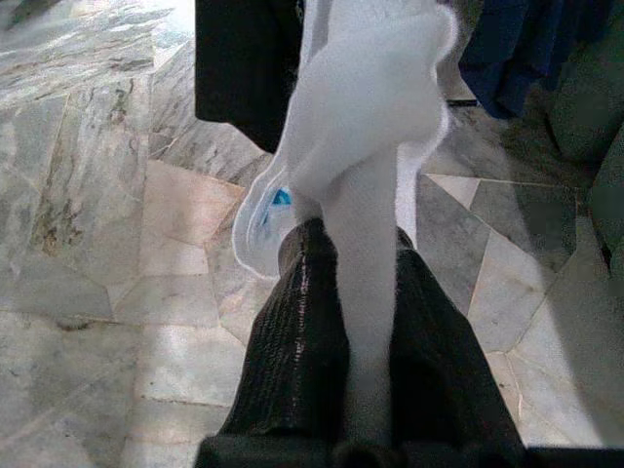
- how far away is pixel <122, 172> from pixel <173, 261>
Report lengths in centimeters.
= 36.8
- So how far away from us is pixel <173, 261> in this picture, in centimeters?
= 92.7
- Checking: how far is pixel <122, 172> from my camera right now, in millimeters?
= 1113
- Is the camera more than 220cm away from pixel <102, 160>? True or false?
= false
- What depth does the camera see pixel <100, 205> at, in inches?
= 41.3
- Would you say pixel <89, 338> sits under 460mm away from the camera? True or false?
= false
